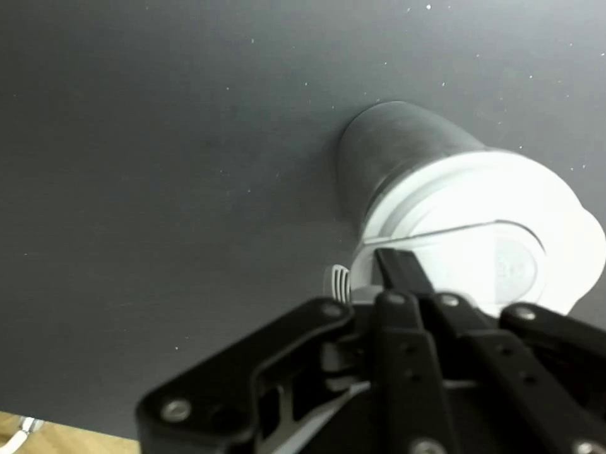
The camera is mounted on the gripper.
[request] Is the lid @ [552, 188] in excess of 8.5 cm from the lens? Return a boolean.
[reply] true
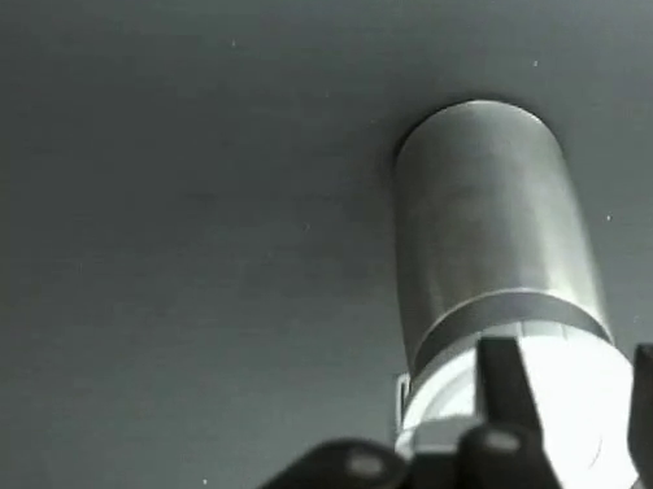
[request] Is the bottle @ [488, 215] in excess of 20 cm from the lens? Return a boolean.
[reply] true
